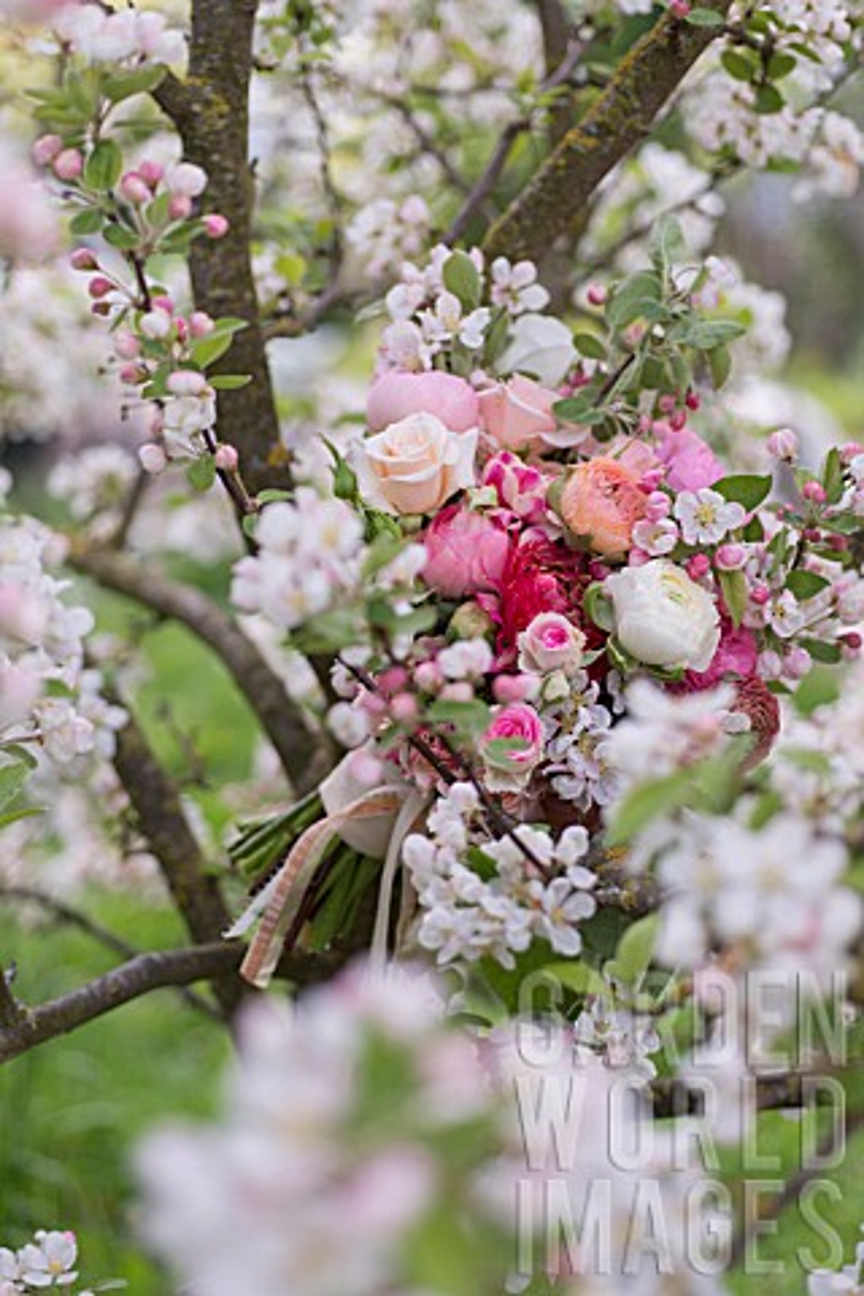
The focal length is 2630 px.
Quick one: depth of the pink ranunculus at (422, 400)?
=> I'd estimate 135.7 cm.
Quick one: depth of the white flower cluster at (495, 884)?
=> I'd estimate 116.6 cm.
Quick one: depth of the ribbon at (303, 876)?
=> I'd estimate 139.6 cm.
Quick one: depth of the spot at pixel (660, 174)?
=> I'd estimate 206.5 cm.
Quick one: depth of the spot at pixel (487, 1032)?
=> I'd estimate 121.7 cm.
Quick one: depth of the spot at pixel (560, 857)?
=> I'd estimate 114.0 cm.
